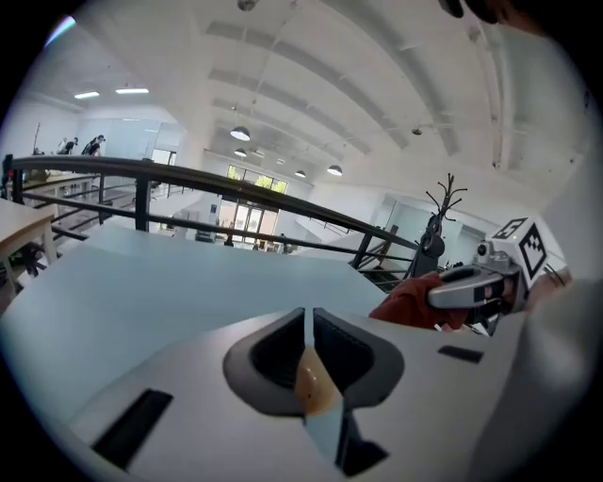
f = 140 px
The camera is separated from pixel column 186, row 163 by 382.4 cm.
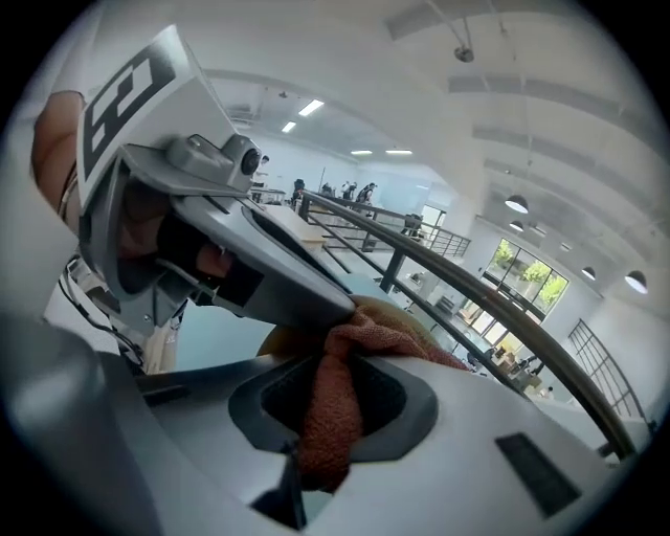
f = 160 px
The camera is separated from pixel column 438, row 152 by 233.1 cm.
